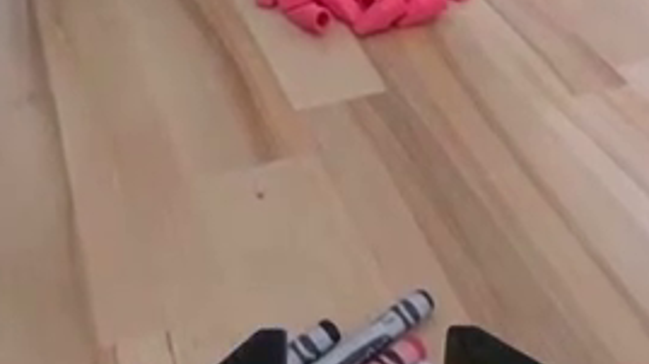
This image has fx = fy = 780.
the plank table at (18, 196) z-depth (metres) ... 0.285
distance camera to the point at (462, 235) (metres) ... 0.271
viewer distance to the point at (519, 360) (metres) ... 0.094
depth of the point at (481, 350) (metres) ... 0.096
